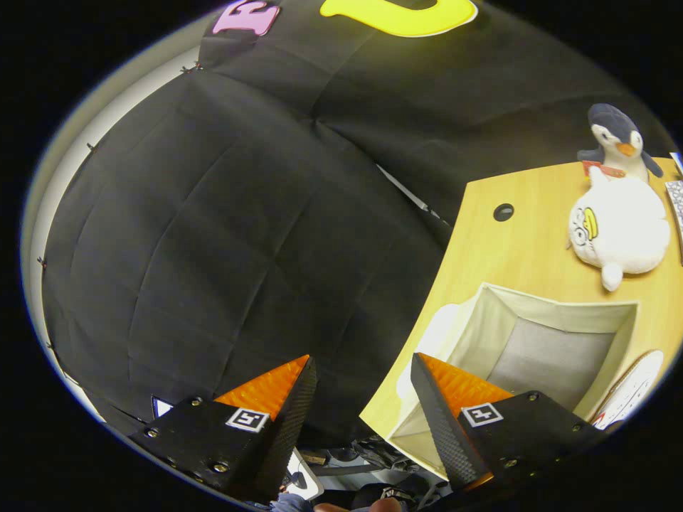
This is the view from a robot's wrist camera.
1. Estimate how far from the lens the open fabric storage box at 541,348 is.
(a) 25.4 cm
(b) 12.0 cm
a
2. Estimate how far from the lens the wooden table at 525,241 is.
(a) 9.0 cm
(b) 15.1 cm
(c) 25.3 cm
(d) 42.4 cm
d
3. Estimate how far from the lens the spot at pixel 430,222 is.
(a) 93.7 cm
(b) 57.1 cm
a
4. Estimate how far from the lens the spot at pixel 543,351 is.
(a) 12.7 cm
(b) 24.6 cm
b
